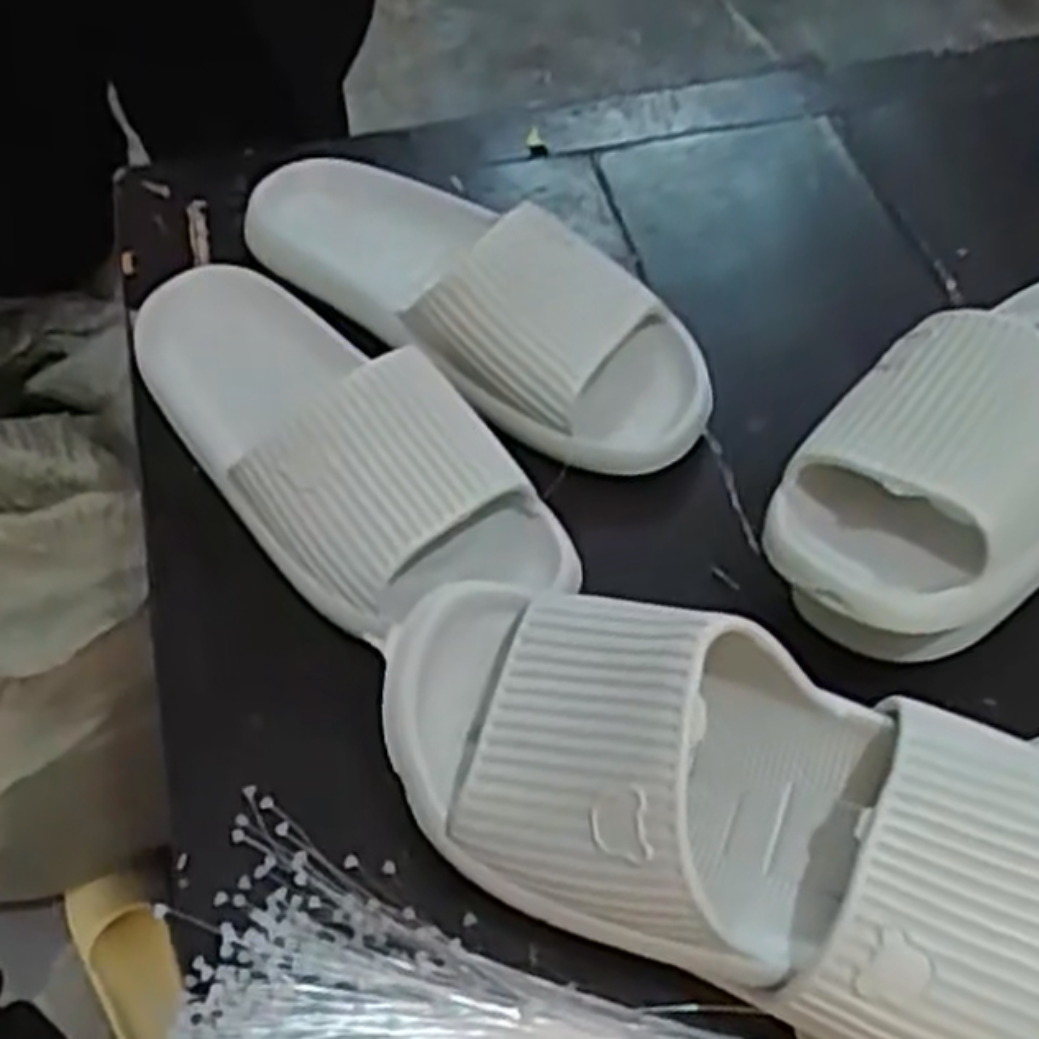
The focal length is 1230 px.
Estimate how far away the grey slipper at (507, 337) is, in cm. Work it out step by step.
Edges: (291, 162), (700, 440)
Real span across the view ≈ 23.7 cm
Span in the image = sqrt((700 - 291)^2 + (440 - 162)^2) = 495 px
Depth = focal length * real span / span in the image = 1230 * 23.7 / 495 = 58.9 cm
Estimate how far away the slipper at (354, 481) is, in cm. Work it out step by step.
Edges: (135, 315), (576, 590)
Real span across the view ≈ 23.2 cm
Span in the image = sqrt((576 - 135)^2 + (590 - 315)^2) = 520 px
Depth = focal length * real span / span in the image = 1230 * 23.2 / 520 = 54.9 cm
